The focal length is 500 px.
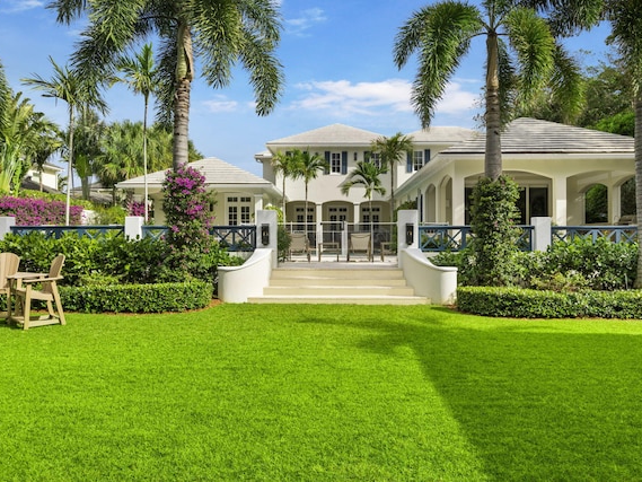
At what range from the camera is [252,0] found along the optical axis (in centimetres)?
1361

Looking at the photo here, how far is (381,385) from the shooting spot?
531cm

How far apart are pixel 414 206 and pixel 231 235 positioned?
1327cm

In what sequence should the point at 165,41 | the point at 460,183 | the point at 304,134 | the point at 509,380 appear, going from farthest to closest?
1. the point at 304,134
2. the point at 460,183
3. the point at 165,41
4. the point at 509,380

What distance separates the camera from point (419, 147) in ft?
101

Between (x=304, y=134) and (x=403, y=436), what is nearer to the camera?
(x=403, y=436)

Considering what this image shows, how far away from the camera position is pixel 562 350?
6.89 m

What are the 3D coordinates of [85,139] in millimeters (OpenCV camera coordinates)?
(-20539, -8853, 44137)

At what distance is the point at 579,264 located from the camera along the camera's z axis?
1132cm

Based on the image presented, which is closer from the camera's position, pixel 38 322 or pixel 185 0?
pixel 38 322

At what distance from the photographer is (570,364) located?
6155 millimetres

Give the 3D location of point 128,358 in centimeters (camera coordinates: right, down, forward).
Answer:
(-249, 152, 653)

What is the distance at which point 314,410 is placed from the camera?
455 cm

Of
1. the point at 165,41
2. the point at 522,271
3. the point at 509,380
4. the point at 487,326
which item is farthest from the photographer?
the point at 165,41

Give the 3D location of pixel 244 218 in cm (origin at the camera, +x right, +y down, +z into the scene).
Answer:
(-419, -123, 2747)

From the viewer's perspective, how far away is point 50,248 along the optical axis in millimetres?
11350

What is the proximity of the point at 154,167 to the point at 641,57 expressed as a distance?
1426 inches

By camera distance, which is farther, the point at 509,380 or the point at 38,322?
the point at 38,322

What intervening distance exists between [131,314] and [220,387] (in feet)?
19.0

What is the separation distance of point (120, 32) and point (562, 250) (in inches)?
439

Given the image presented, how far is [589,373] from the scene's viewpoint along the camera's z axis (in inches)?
226

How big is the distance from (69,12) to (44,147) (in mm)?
34101

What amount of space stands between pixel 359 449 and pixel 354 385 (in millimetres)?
1577
